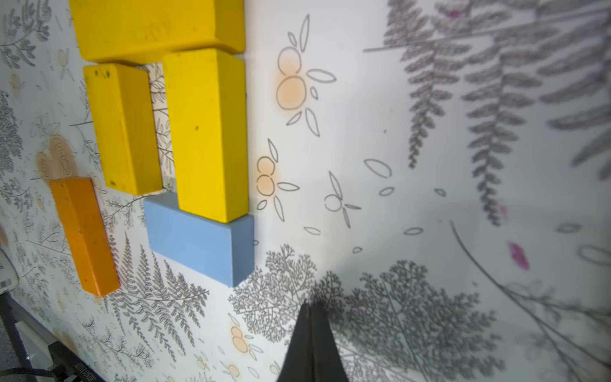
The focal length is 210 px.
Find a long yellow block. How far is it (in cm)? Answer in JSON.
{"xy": [204, 74], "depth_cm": 7.8}
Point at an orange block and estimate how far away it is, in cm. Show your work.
Position in the image: (73, 190)
Edges: (68, 177), (102, 296)
Apparent size = sqrt((102 - 68)^2 + (296 - 177)^2) = 124 px
Real size: about 8.8 cm
Depth = focal length * real size / apparent size = 210 * 8.8 / 124 = 14.9 cm
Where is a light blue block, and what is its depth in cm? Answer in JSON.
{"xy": [213, 247], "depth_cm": 9.5}
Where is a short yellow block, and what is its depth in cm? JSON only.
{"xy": [126, 31], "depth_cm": 9.0}
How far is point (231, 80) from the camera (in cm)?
8.0
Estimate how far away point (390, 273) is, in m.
0.08
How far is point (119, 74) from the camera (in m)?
0.10
